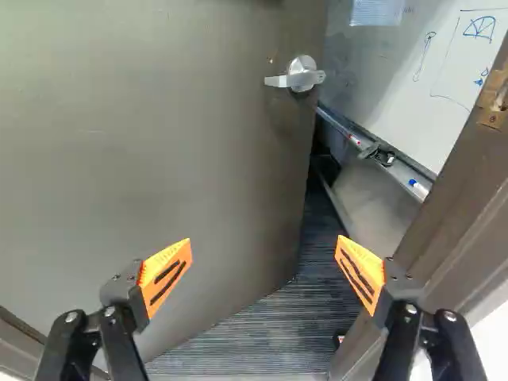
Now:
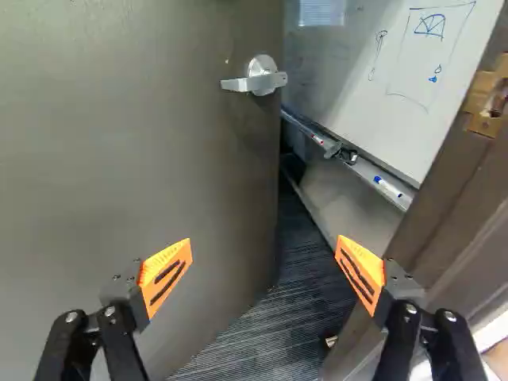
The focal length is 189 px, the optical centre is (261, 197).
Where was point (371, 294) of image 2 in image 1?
on the gripper
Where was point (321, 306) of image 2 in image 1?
[338, 306]
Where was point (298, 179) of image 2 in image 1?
[331, 181]
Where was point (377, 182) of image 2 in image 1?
[412, 185]
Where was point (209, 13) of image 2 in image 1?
[260, 20]
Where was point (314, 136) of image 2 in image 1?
[351, 136]
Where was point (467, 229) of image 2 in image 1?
[470, 214]
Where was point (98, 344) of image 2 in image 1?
on the gripper
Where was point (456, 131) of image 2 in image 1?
[471, 124]
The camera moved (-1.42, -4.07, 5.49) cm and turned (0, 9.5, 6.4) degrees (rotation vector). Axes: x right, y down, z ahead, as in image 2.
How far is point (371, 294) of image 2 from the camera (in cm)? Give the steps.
In image 1: it moves with the camera, so can't triangulate
Depth ≈ 12.4 cm
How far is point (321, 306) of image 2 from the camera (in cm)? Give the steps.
In image 1: (338, 306)
Lens distortion: small
With the camera's turn undone = (338, 306) rotated by (0, -9.5, -6.4) degrees = (314, 293)
Disparity in y = 293 - 306 = -13 px
Pixels from centre = 293 - 197 = 96 px
Depth = (focal length × move down - pixels from centre × move ahead) / disparity = (189 × (-4.07) - 96 × 5.49) / (-13) = (-769.23 - 527.04) / (-13) = -1296.27 / (-13) = 99.7 cm
